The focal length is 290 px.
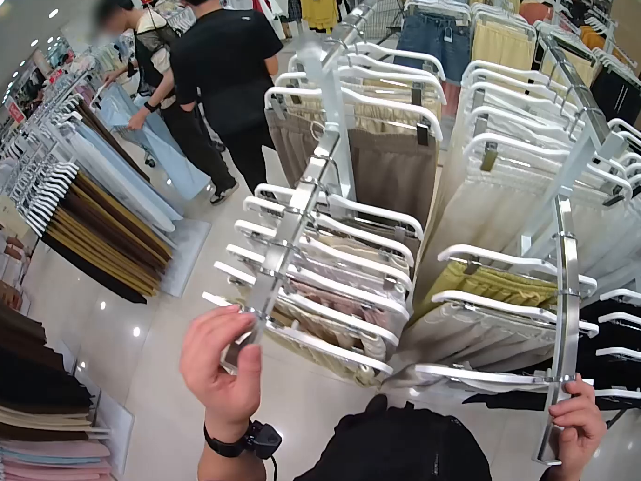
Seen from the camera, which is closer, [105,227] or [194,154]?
[105,227]

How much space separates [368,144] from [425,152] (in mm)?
111

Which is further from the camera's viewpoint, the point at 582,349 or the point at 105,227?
the point at 105,227

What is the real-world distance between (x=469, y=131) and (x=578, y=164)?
0.718ft

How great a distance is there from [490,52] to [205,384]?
70.47 inches

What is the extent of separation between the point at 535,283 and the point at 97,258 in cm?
175.6

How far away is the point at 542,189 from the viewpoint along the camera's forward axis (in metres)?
0.40

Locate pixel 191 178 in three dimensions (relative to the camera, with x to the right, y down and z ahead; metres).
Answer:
(-0.782, -0.374, 1.578)

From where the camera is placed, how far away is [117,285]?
133.6 centimetres

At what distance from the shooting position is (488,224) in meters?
0.54

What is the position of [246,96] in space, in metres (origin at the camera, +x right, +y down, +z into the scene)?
(-0.337, -0.639, 1.130)

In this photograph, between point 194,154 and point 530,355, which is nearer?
point 530,355

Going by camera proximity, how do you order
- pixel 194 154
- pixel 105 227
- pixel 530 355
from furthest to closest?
1. pixel 194 154
2. pixel 105 227
3. pixel 530 355

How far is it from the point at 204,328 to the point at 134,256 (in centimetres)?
143.3

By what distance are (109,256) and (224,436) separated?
1391mm

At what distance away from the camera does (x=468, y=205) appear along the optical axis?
50.7 cm

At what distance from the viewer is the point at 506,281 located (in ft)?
1.50

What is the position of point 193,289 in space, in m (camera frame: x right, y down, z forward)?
(-0.848, 0.322, 1.753)

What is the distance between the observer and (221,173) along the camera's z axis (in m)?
2.05

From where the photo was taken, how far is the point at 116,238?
1.22 meters

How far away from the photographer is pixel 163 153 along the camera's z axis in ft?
4.48

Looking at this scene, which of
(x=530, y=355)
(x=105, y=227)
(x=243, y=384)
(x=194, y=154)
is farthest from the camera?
(x=194, y=154)

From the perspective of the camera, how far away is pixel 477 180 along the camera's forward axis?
44.2 cm
